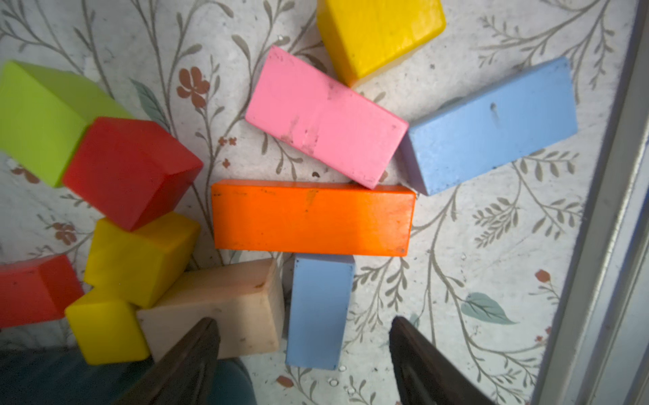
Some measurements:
In the pointing direction, the distance still to close between the jaws and the shorter blue bar @ (319, 307) is 1.6 centimetres.
To point right at the orange bar @ (312, 217), I need to shift 0.1 centimetres right and 3.6 centimetres up.
The tan block lies roughly 3.6 centimetres from the fingertips.
To be in line with the shorter blue bar @ (319, 307), the fingertips should slide 0.5 centimetres right.
The pink bar @ (323, 118) sits 9.1 centimetres from the camera.
The remaining forward travel before the fingers are even with the orange bar @ (312, 217) is 2.5 centimetres.
To aim the arm at the pink bar @ (323, 118), jog it 0.6 centimetres right and 7.5 centimetres up.
